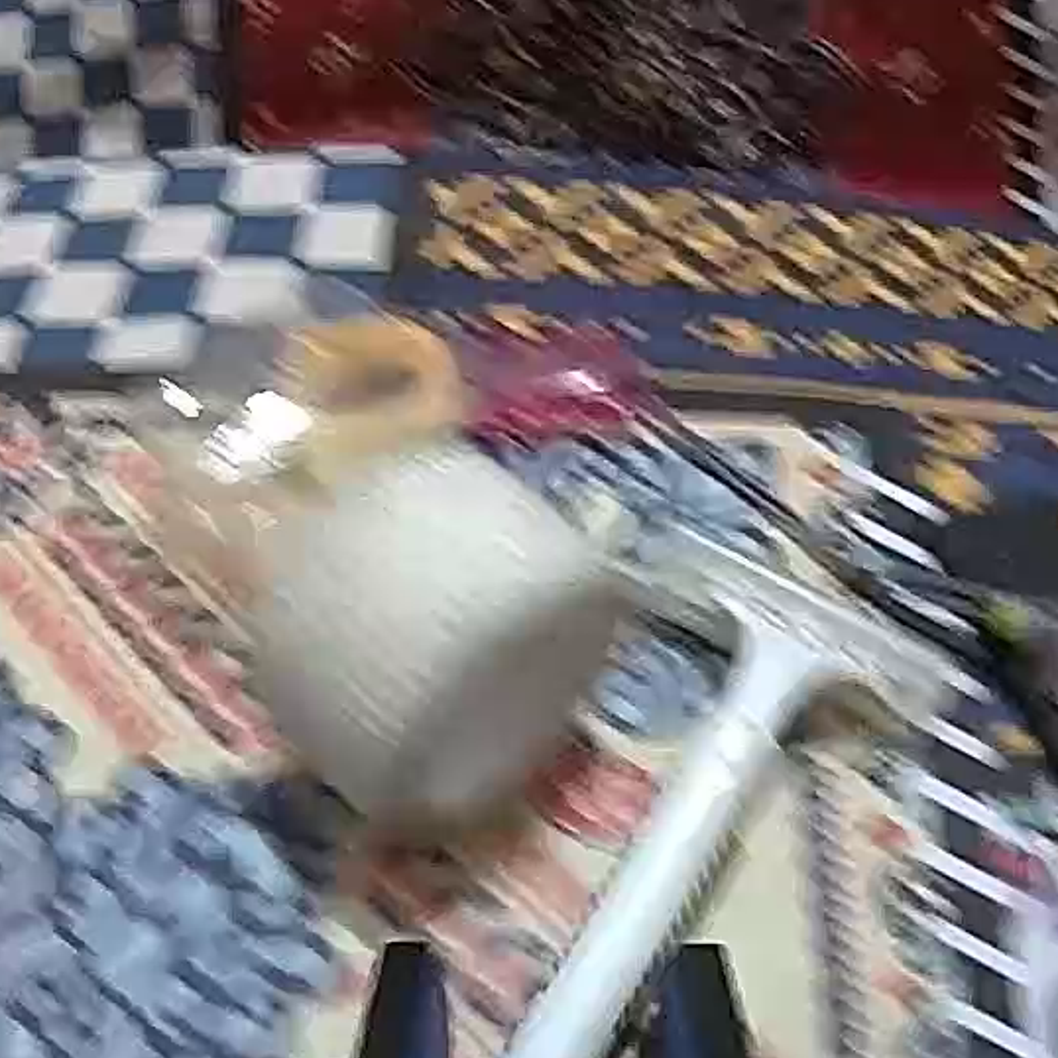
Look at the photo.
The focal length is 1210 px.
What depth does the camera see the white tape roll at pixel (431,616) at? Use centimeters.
Roughly 11.1 centimeters
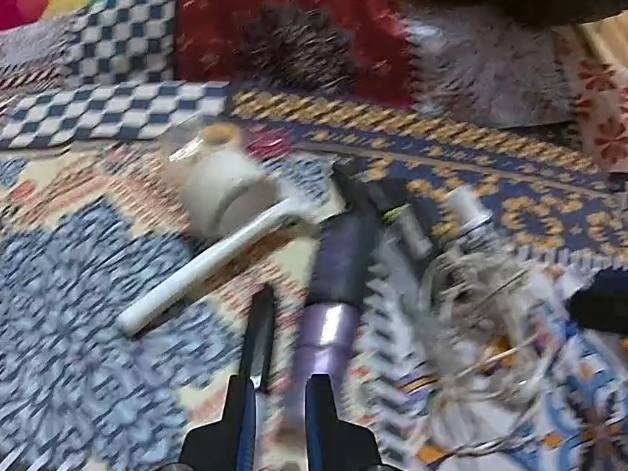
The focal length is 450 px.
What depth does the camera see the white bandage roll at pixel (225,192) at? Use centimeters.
Roughly 17.1 centimeters
